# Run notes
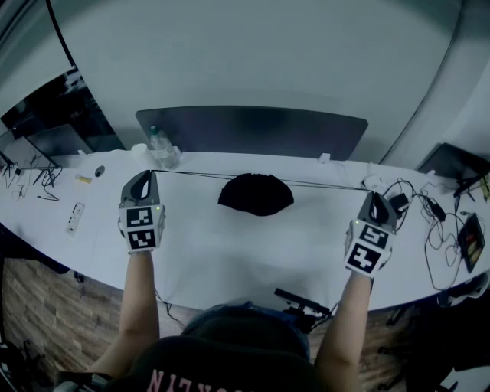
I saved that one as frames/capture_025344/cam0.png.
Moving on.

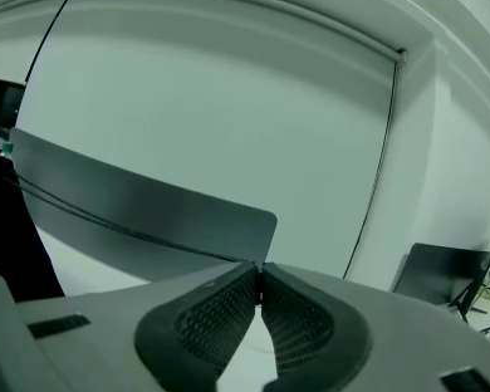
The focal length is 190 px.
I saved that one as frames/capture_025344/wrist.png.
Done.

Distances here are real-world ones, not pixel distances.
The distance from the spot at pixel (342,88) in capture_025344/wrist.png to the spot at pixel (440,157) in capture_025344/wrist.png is 43.8cm.
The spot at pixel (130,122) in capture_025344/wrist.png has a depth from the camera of 60.7cm.
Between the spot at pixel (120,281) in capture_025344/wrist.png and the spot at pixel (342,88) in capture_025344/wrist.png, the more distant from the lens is the spot at pixel (342,88) in capture_025344/wrist.png.
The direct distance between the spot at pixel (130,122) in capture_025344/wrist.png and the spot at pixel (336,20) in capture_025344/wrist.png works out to 90.5cm.
